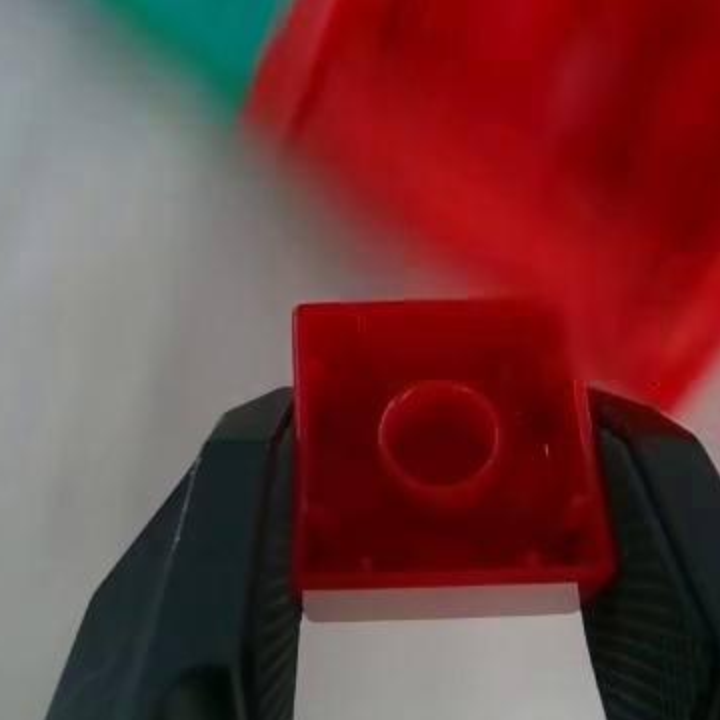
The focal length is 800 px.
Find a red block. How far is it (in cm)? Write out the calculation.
Location: (447, 437)
Edge pixels: (297, 450), (593, 450)
Span in pixels = 593 - 297 = 296 px
Physical span ≈ 2.9 cm
Distance from the camera = focal length · physical span / span in pixels = 800 · 2.9 / 296 = 7.8 cm
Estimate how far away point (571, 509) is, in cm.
7.5
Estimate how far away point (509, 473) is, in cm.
8.0
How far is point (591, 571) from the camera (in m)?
0.073
